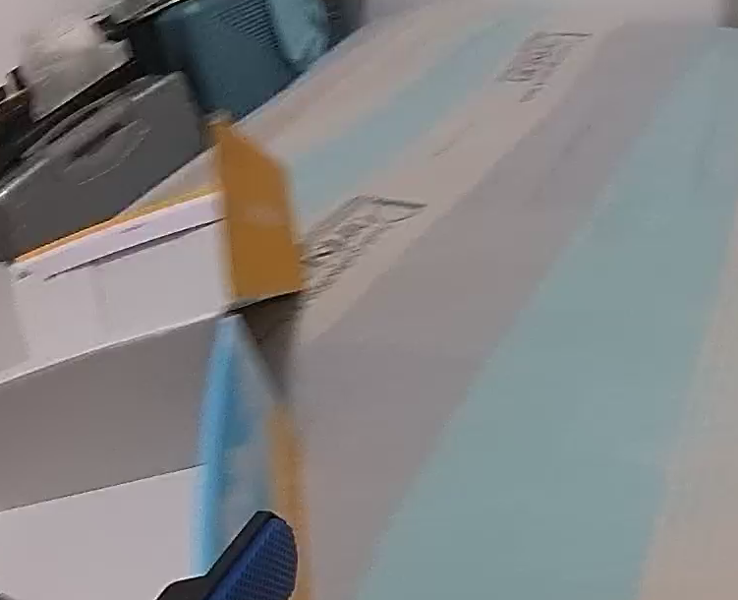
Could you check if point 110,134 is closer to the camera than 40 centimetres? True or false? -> False
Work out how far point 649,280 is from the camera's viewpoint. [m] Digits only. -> 0.470
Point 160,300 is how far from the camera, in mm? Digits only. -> 599
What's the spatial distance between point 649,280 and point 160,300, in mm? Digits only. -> 469
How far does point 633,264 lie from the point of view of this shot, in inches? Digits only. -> 19.5
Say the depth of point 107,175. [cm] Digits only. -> 97.0
